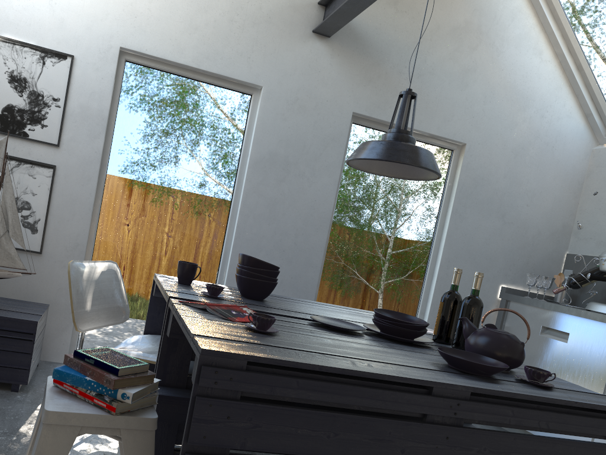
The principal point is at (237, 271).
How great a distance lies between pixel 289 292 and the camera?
3.82 m

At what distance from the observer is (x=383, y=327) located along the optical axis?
2144mm

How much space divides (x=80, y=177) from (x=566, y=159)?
383 centimetres

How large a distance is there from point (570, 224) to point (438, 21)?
1995 mm

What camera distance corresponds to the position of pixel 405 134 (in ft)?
7.53

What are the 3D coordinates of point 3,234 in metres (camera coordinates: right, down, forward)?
(-1.32, -0.21, 2.89)

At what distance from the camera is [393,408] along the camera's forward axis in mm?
1447

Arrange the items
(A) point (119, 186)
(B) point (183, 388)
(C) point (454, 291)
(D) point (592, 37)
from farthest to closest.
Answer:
(D) point (592, 37) → (A) point (119, 186) → (C) point (454, 291) → (B) point (183, 388)

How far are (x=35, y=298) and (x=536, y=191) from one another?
3945 mm

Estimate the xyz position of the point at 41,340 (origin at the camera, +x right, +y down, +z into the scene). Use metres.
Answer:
(-1.23, 0.43, 3.23)

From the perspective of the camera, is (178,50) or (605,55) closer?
(178,50)

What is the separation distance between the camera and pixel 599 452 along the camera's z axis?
1.64 metres

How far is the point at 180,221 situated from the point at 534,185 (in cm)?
288

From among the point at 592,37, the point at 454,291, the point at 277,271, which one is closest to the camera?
the point at 454,291

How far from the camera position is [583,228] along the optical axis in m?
4.24

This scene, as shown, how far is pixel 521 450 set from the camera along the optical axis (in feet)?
5.15

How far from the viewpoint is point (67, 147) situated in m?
3.35

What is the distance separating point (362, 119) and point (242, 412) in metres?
3.06

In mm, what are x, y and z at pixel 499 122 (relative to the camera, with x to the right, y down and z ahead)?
(2052, -1170, 4058)

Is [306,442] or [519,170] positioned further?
[519,170]

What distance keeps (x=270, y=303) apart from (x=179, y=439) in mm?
777

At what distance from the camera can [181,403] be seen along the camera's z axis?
1.99 metres

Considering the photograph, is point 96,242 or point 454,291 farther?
point 96,242
